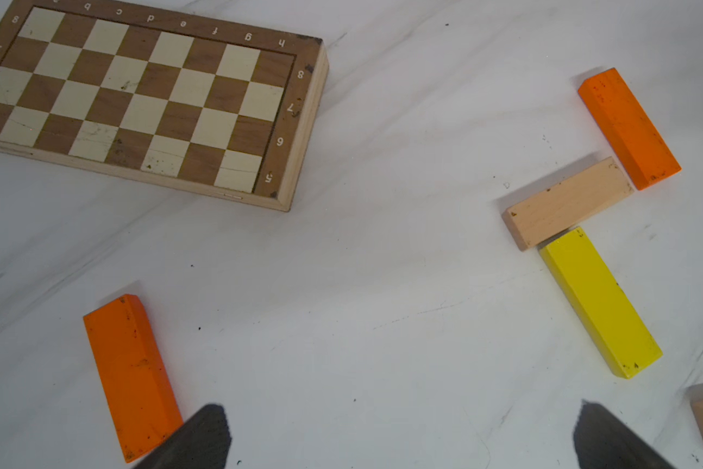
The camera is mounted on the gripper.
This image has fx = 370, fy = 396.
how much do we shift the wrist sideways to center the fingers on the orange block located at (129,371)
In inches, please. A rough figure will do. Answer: 7 in left
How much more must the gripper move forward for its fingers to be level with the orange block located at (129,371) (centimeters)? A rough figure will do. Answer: 10 cm
